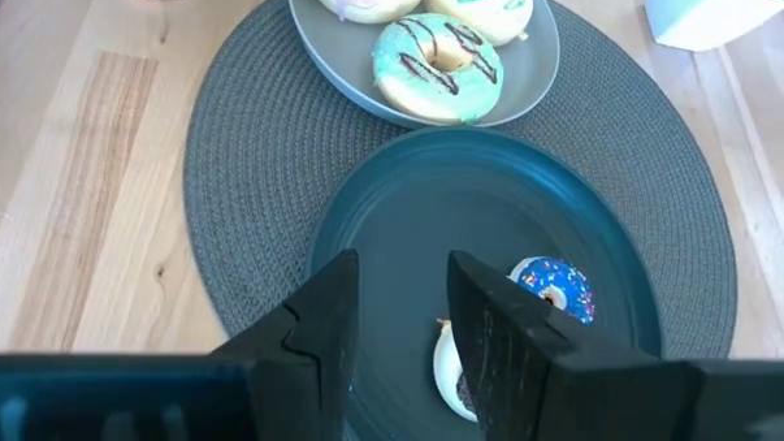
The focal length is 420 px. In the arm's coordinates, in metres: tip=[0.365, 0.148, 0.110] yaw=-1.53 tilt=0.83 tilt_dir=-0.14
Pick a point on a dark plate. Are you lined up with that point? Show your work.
Dark plate: at (394, 227)
Where the gripper would land if it went straight down: (341, 344)
Gap right in the picture: about 0.027 m
Gap up in the picture: about 0.064 m
Picture right, in the arm's axes = (cos(yaw), sin(yaw)) = (cos(-1.53), sin(-1.53)) = (0.041, -0.999)
Picture up, in the arm's axes = (-sin(yaw), cos(yaw)) = (0.999, 0.041)
Move = gap right * picture right + gap up * picture up = 0.027 * (0.041, -0.999) + 0.064 * (0.999, 0.041) = (0.065, -0.024) m
Target = tip + move = (0.365, 0.148) + (0.065, -0.024) = (0.430, 0.124) m
Distance to move = sqrt(0.065^2 + (-0.024)^2) = 0.069 m
Lined up (within 0.02 m)? 0.069 >= 0.02, so no
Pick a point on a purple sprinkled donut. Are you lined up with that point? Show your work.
Purple sprinkled donut: at (553, 289)
Where the gripper would land if it went straight down: (341, 344)
Gap right in the picture: about 0.111 m
Gap up in the picture: about 0.028 m
Picture right, in the arm's axes = (cos(yaw), sin(yaw)) = (cos(-1.53), sin(-1.53)) = (0.041, -0.999)
Picture up, in the arm's axes = (-sin(yaw), cos(yaw)) = (0.999, 0.041)
Move = gap right * picture right + gap up * picture up = 0.111 * (0.041, -0.999) + 0.028 * (0.999, 0.041) = (0.033, -0.110) m
Target = tip + move = (0.365, 0.148) + (0.033, -0.110) = (0.398, 0.038) m
Distance to move = sqrt(0.033^2 + (-0.110)^2) = 0.115 m
Lined up (within 0.02 m)? 0.115 >= 0.02, so no
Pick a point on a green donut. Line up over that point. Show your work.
Green donut: at (440, 63)
Where the gripper would land if it went straight down: (341, 344)
Gap right in the picture: about 0.051 m
Gap up in the picture: about 0.165 m
Picture right, in the arm's axes = (cos(yaw), sin(yaw)) = (cos(-1.53), sin(-1.53)) = (0.041, -0.999)
Picture up, in the arm's axes = (-sin(yaw), cos(yaw)) = (0.999, 0.041)
Move = gap right * picture right + gap up * picture up = 0.051 * (0.041, -0.999) + 0.165 * (0.999, 0.041) = (0.167, -0.044) m
Target = tip + move = (0.365, 0.148) + (0.167, -0.044) = (0.532, 0.104) m
Distance to move = sqrt(0.167^2 + (-0.044)^2) = 0.173 m
Lined up to begin with (within 0.02 m)? 0.173 >= 0.02, so no
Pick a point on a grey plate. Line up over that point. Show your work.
Grey plate: at (538, 78)
Where the gripper would land if it went straight down: (341, 344)
Gap right in the picture: about 0.133 m
Gap up in the picture: about 0.183 m
Picture right, in the arm's axes = (cos(yaw), sin(yaw)) = (cos(-1.53), sin(-1.53)) = (0.041, -0.999)
Picture up, in the arm's axes = (-sin(yaw), cos(yaw)) = (0.999, 0.041)
Move = gap right * picture right + gap up * picture up = 0.133 * (0.041, -0.999) + 0.183 * (0.999, 0.041) = (0.188, -0.125) m
Target = tip + move = (0.365, 0.148) + (0.188, -0.125) = (0.553, 0.023) m
Distance to move = sqrt(0.188^2 + (-0.125)^2) = 0.226 m
Lined up to begin with (within 0.02 m)? 0.226 >= 0.02, so no
